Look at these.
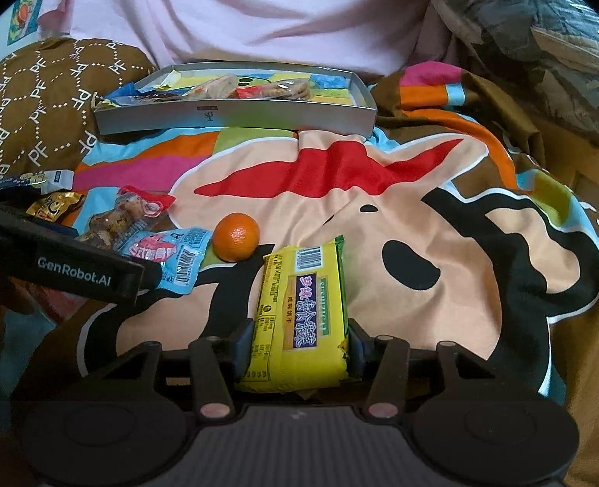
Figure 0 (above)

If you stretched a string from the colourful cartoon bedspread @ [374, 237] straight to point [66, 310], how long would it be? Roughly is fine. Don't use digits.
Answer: two hundred six millimetres
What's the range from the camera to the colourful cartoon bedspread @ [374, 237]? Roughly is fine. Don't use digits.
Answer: one hundred eighty-three millimetres
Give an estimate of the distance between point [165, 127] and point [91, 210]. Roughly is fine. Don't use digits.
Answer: one hundred thirty-six millimetres
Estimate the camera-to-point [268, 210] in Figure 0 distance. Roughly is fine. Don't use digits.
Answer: two hundred thirty-six millimetres
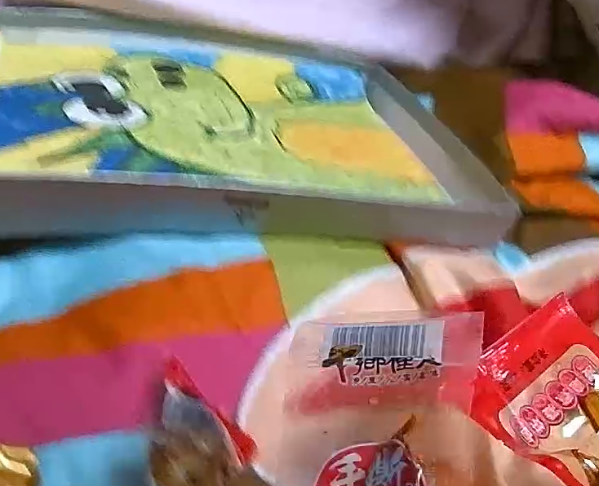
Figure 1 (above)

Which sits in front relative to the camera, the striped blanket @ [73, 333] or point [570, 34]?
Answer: the striped blanket @ [73, 333]
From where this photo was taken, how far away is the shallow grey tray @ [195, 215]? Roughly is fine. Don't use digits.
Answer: two hundred ninety-six millimetres
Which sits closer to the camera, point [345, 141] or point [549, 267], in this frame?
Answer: point [549, 267]
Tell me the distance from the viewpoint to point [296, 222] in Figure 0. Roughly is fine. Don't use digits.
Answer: two hundred twenty-six millimetres
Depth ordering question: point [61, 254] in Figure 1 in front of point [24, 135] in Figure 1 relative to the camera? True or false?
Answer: true
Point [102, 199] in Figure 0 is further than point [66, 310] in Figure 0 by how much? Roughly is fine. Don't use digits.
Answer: ninety-three millimetres
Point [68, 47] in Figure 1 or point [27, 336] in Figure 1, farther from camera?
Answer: point [68, 47] in Figure 1
